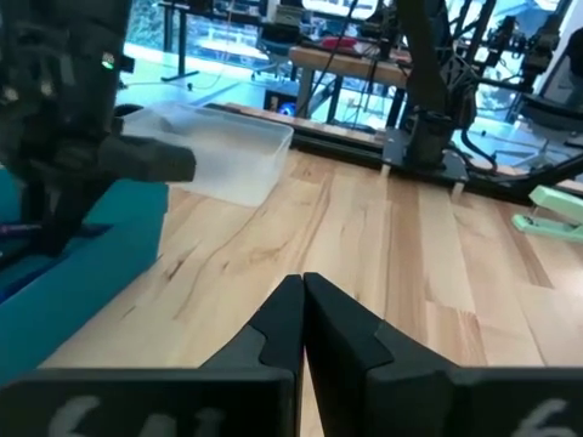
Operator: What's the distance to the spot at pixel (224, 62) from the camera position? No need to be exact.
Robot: Maybe 400 centimetres.
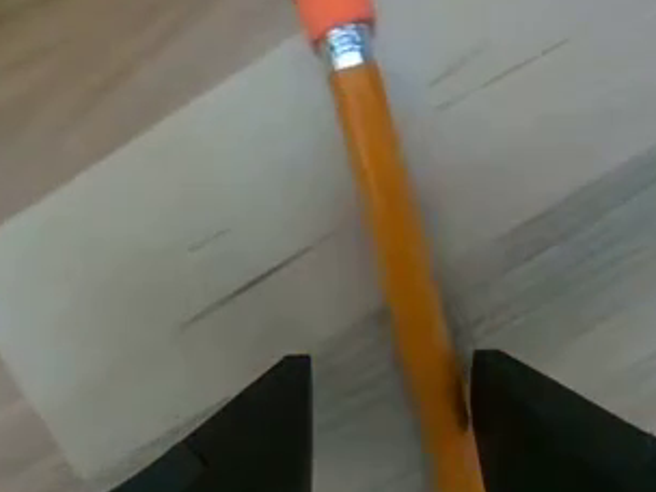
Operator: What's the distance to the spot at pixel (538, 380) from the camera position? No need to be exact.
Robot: Maybe 9 centimetres.
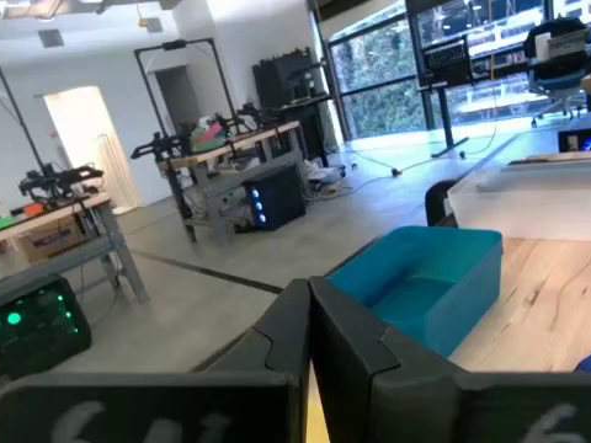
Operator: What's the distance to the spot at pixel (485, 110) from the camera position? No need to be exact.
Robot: Maybe 410 centimetres.
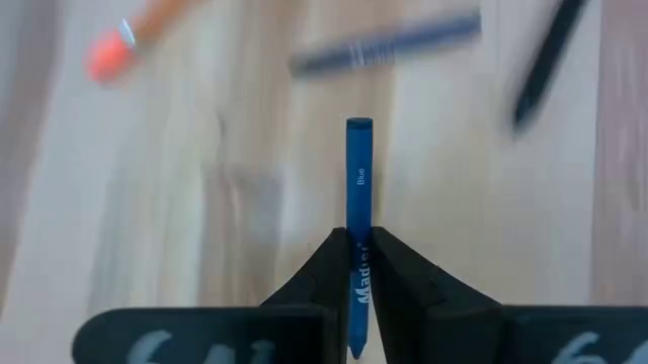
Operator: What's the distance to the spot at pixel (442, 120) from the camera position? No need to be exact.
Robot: Maybe 14 centimetres.
